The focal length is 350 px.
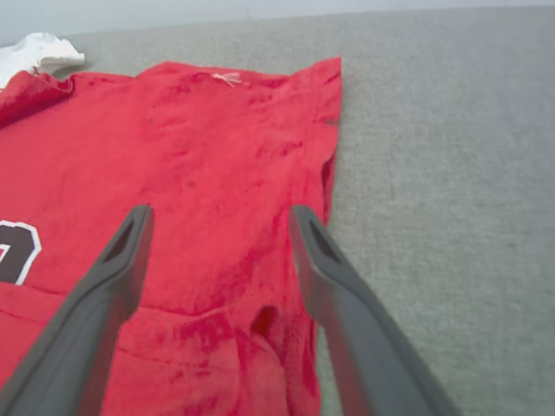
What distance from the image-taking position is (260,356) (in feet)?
0.427

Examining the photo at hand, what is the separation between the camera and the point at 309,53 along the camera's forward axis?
0.278 m

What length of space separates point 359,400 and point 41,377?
0.183 feet

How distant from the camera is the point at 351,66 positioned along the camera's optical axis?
0.259 m

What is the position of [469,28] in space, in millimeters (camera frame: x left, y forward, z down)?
(-145, 286, -137)

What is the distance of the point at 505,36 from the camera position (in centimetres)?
27.6

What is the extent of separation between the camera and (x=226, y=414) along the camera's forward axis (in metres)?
0.122

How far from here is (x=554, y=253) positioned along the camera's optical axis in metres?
0.163

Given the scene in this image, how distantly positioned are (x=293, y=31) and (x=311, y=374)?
281 millimetres

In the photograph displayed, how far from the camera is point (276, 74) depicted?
24.3cm

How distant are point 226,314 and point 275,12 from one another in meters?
0.474

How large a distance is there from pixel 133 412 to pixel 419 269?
12.6cm

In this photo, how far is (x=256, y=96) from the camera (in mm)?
228

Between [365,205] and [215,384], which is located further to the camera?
[365,205]

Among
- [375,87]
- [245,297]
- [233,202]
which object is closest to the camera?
[245,297]

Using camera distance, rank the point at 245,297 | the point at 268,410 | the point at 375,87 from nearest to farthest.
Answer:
the point at 268,410, the point at 245,297, the point at 375,87

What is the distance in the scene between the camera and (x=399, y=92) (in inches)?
9.24

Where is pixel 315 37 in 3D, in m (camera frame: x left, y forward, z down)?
(-0.031, 0.296, -0.142)

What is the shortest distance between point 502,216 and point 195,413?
15.4 cm

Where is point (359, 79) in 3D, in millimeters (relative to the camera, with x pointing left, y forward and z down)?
(-55, 247, -87)

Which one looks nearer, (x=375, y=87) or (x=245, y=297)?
(x=245, y=297)

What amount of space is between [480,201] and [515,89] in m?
0.100

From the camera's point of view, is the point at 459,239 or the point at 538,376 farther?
the point at 459,239
